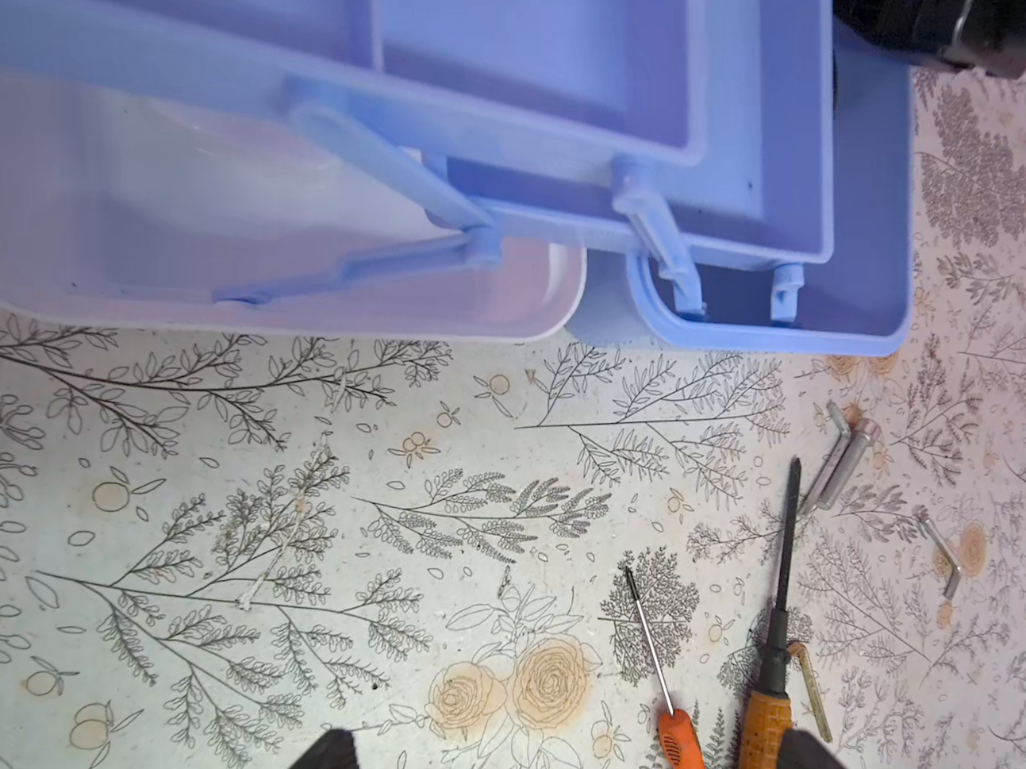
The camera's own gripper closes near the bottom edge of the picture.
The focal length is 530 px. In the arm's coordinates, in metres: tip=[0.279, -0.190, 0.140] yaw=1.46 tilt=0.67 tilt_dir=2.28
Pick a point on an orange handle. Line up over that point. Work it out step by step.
Orange handle: pixel (769, 713)
Spot straight below the gripper: (404, 593)
Error right in the image ≈ 0.186 m
Error up in the image ≈ -0.078 m
Image right, in the arm's axes = (cos(yaw), sin(yaw)) = (cos(1.46), sin(1.46)) = (0.111, 0.994)
Image up, in the arm's axes = (-sin(yaw), cos(yaw)) = (-0.994, 0.111)
Move = error right × image right + error up × image up = 0.186 × (0.111, 0.994) + (-0.078) × (-0.994, 0.111) = (0.098, 0.176) m
Target = tip + move = (0.279, -0.190) + (0.098, 0.176) = (0.377, -0.014) m
Distance to move = √(0.098² + 0.176²) = 0.201 m
Lined up before the move (within 0.02 m)? 0.201 ≥ 0.02, so no
